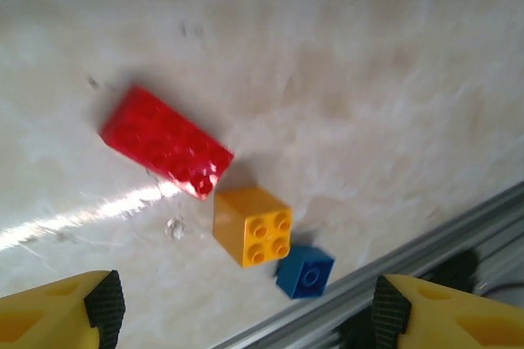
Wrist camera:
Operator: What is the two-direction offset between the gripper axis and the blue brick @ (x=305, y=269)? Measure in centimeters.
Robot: right: 4.1 centimeters and down: 12.3 centimeters
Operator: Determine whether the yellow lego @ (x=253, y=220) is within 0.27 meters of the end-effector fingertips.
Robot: yes
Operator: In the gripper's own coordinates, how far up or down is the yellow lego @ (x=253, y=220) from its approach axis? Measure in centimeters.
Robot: down: 5.5 centimeters
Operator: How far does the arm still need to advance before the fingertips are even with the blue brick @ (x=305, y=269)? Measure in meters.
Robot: 0.139 meters
